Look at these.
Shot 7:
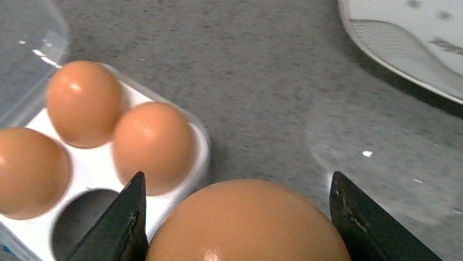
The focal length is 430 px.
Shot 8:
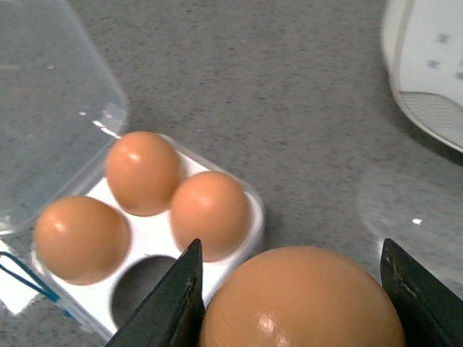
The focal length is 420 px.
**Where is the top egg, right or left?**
Left

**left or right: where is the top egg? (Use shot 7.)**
Left

